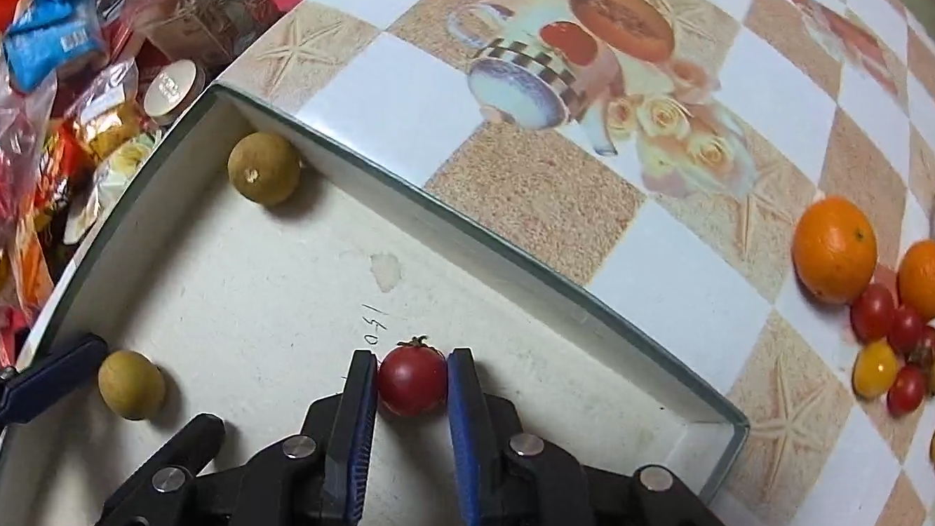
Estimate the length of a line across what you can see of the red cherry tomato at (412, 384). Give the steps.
Physical span ≈ 2.3 cm
Edges: (412, 337), (412, 416)
Span in pixels = 416 − 337 = 79 px
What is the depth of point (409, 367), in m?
0.114
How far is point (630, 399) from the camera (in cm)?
11.8
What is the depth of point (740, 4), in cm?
14.8
